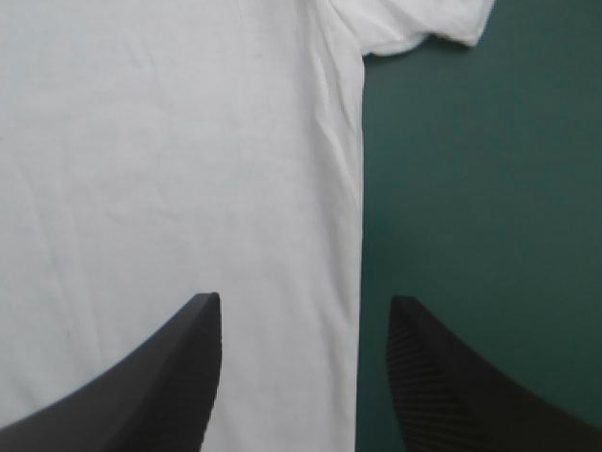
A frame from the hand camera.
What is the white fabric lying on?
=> The white fabric is lying on a dark green surface.
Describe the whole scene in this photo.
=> A piece of plain white fabric, possibly a shirt, is spread over a dark green surface and covers most of the left side of the view. Two dark gripper fingers reach in from the bottom edge, one over the fabric and the other over the green surface.
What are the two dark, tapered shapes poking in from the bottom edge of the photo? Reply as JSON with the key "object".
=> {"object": "gripper fingers"}
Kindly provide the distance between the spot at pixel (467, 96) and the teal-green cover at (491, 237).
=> 0.073 m.
